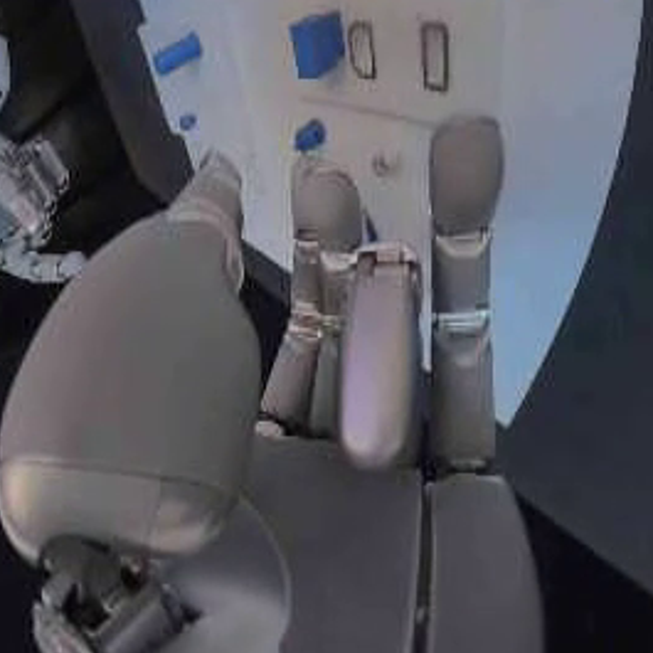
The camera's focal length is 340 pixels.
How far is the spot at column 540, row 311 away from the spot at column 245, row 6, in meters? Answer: 0.220 m.
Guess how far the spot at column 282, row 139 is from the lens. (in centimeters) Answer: 22.1 cm.
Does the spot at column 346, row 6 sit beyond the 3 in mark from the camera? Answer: Yep.
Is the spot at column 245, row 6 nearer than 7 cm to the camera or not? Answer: Nope.
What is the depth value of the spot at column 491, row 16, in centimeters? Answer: 9.5 cm.
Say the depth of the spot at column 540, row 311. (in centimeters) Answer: 16.2 cm.
